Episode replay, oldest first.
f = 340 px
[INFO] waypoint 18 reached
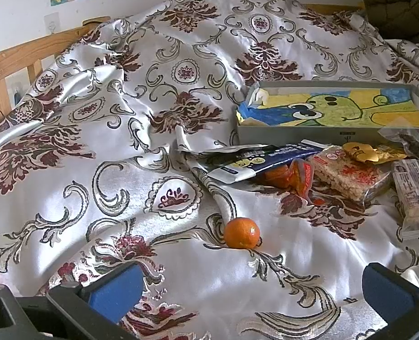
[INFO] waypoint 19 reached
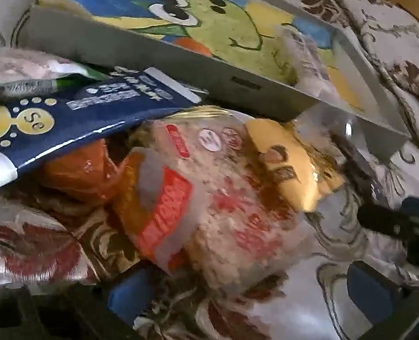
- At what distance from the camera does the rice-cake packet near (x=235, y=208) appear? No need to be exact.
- Around 17 cm
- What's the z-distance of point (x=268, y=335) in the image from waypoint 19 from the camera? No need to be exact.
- Around 14 cm
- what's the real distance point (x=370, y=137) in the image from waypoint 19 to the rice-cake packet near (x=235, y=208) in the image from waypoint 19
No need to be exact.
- Around 18 cm
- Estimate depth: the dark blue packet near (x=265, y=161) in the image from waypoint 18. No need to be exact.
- Around 40 cm
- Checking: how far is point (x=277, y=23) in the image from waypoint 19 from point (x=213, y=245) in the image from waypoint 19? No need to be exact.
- Around 37 cm
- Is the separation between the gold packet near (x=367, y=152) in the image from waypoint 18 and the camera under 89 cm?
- Yes
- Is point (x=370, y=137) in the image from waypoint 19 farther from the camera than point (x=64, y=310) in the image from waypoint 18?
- Yes
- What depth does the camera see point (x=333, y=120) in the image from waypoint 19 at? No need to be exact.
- Around 25 cm
